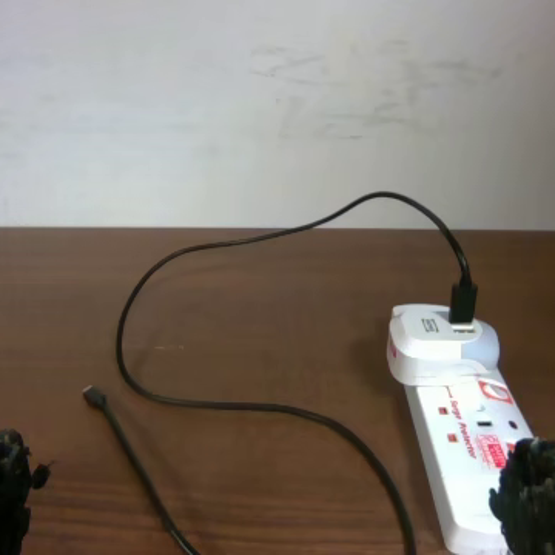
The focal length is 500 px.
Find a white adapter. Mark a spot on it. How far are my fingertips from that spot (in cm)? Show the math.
Where the fingertips would meet: at (270, 459), depth ≈ 9.5 cm
White adapter: at (469, 423), depth ≈ 30.0 cm
Ahead = object depth − fingertip depth = 30.0 − 9.5 = 20.5 cm
Right of the fingertips ≈ 11.9 cm
Down from the fingertips ≈ 5.4 cm
Straight-line distance = √(ahead² + right² + down²) = √(20.5² + 11.9² + 5.4²) = 24.3 cm
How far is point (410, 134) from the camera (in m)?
0.566
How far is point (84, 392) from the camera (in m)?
0.360
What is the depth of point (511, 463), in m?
0.094
